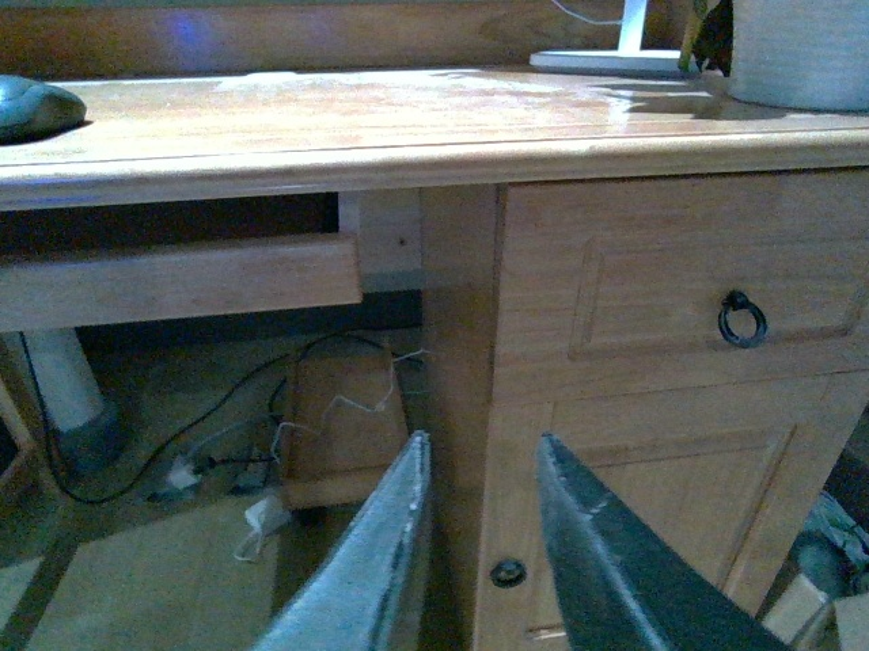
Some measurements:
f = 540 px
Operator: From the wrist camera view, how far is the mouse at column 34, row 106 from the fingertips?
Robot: 41.8 cm
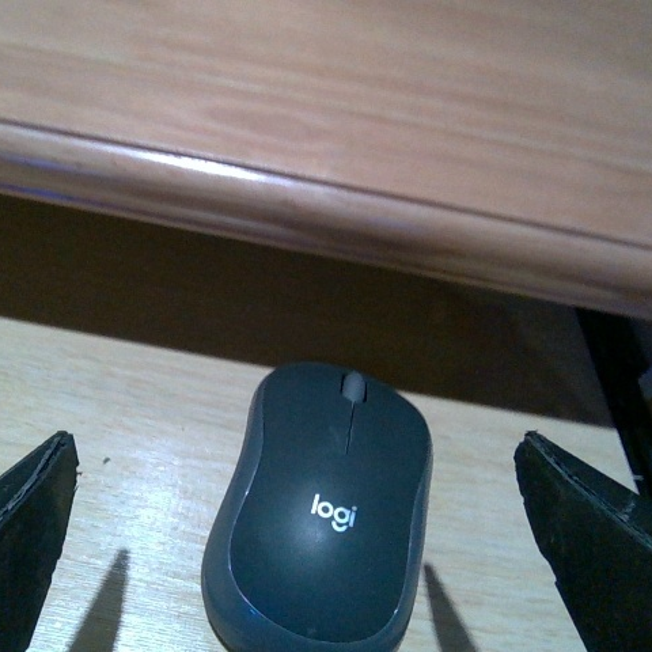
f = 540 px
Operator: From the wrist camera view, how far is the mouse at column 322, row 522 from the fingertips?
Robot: 4.4 cm
